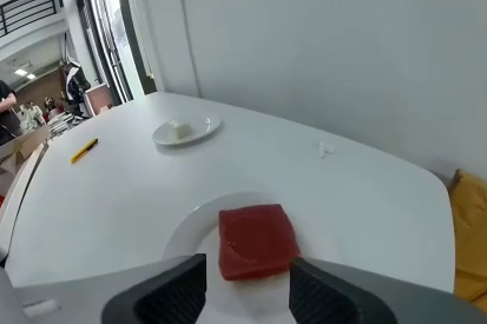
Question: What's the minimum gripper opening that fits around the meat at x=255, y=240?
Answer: 0.060m.

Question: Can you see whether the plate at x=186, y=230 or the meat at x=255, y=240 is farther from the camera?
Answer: The plate.

